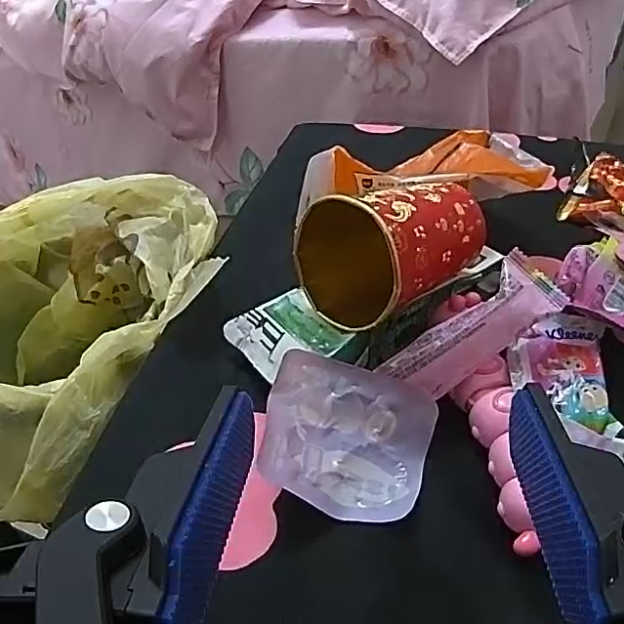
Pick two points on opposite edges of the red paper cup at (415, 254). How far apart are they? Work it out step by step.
Real span ≈ 9.7 cm
Endpoints: (296, 268), (482, 247)
Span in pixels = √((482 − 296)² + (268 − 247)²) = 187 px
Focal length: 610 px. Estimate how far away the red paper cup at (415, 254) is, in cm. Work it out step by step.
Depth = focal length × real span / span in pixels = 610 × 9.7 / 187 = 31.6 cm
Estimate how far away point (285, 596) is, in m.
0.214
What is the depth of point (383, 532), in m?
0.239
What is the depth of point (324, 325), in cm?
30.5
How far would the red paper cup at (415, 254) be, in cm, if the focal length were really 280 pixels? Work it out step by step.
Depth = focal length × real span / span in pixels = 280 × 9.7 / 187 = 14.5 cm
